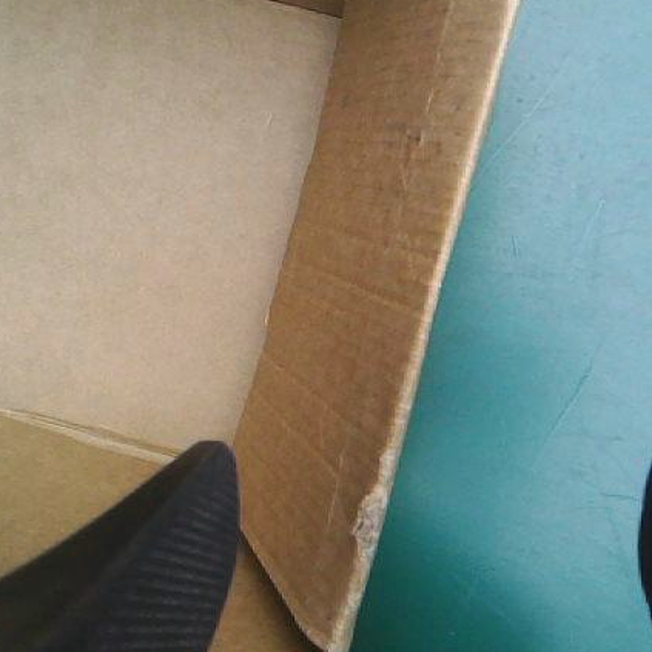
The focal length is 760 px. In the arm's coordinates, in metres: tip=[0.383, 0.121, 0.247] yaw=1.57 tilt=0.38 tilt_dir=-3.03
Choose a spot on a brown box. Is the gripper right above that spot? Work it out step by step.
Brown box: at (164, 179)
Where the gripper would land: (452, 391)
Error right in the image ≈ -0.110 m
Error up in the image ≈ 0.078 m
Image right, in the arm's axes = (cos(yaw), sin(yaw)) = (cos(1.57), sin(1.57)) = (0.001, 1.000)
Image up, in the arm's axes = (-sin(yaw), cos(yaw)) = (-1.000, 0.001)
Move = error right × image right + error up × image up = -0.110 × (0.001, 1.000) + 0.078 × (-1.000, 0.001) = (-0.078, -0.110) m
Goal = tip + move = (0.383, 0.121) + (-0.078, -0.110) = (0.305, 0.011) m
Length of the move = √((-0.078)² + (-0.110)²) = 0.135 m
Lined up (within 0.02 m)? 0.135 ≥ 0.02, so no
